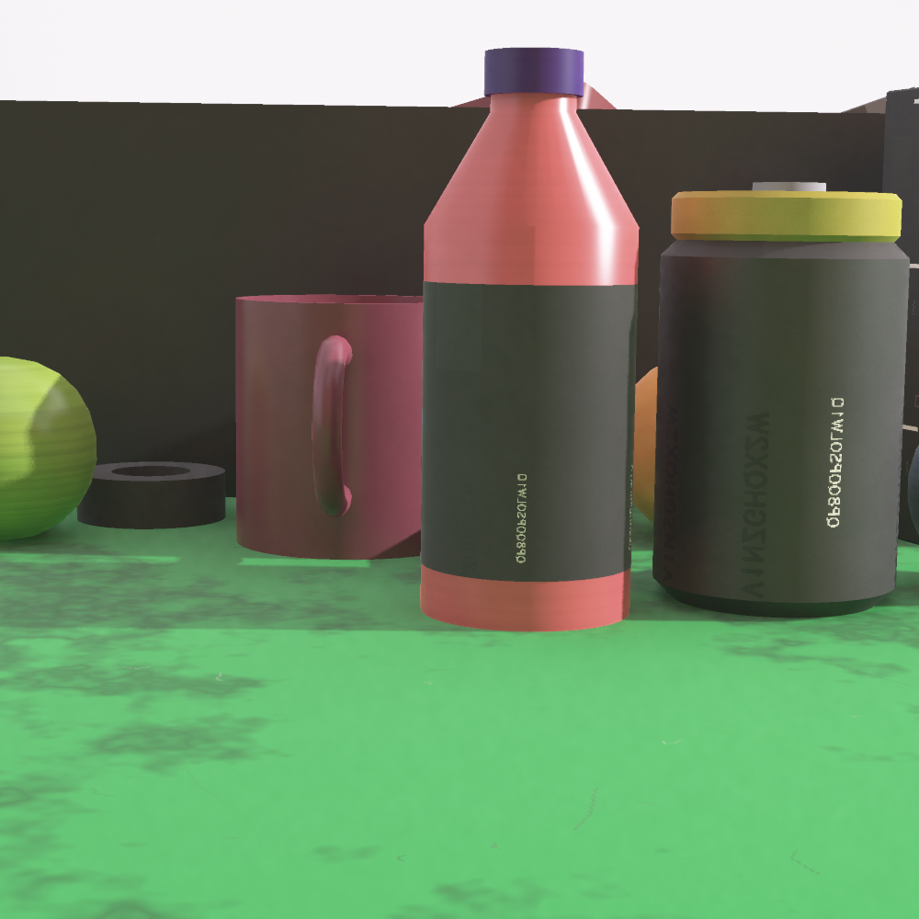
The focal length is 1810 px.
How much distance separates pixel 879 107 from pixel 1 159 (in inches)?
18.78

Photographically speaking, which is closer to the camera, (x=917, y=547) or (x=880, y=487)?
(x=880, y=487)

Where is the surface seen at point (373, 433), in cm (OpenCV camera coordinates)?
(-3.1, -0.9, 64.4)

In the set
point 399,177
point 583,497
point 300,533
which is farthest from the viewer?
point 399,177

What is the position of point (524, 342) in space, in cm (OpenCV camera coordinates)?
(1.9, -3.4, 52.5)

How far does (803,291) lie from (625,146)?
0.850 ft

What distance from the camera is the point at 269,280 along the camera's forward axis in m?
0.785

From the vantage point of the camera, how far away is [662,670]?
19.30 inches

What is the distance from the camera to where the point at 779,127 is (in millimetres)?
785

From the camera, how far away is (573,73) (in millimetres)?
538

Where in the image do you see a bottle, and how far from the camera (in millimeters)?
(528,367), 525 millimeters

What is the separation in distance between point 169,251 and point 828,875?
0.515 metres

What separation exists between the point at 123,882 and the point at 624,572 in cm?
25.5

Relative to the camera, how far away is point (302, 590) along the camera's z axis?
1.945 feet

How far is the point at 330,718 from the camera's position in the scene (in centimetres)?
43.8

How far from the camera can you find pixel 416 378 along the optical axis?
0.649m

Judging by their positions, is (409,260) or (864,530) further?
(409,260)

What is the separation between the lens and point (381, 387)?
2.109ft
